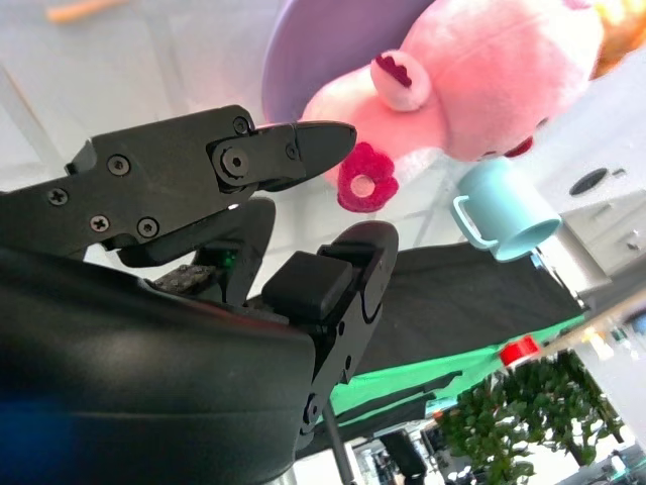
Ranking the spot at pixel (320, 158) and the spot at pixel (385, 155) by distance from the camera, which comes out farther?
The spot at pixel (385, 155)
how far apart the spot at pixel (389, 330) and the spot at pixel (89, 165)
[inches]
Roughly 32.0 in
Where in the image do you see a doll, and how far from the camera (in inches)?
(485, 81), 7.8 in
